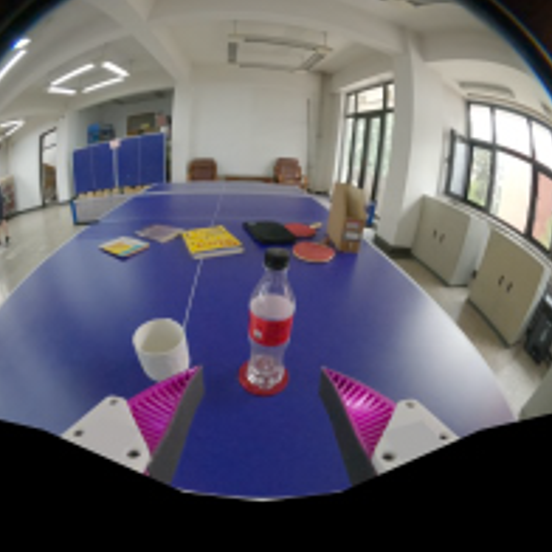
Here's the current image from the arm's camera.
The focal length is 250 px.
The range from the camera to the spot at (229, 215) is 132.4 cm.
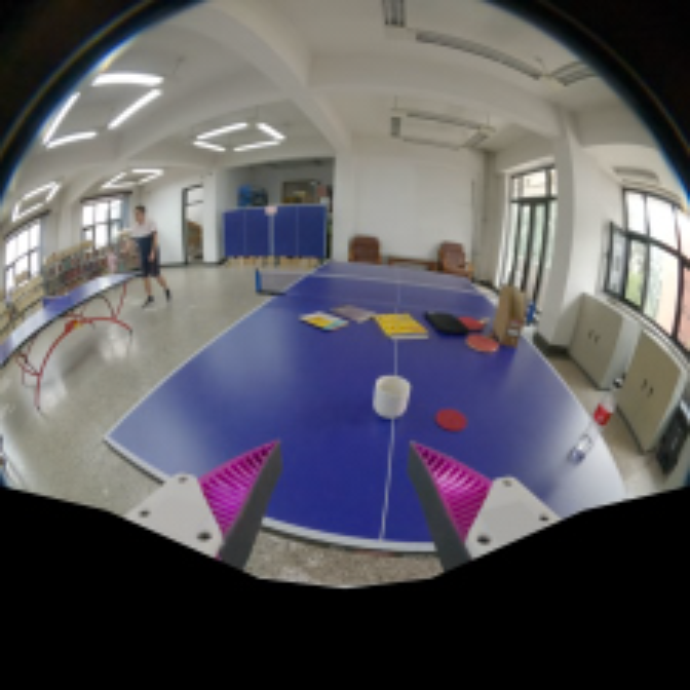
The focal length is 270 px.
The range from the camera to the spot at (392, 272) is 261.3 cm.
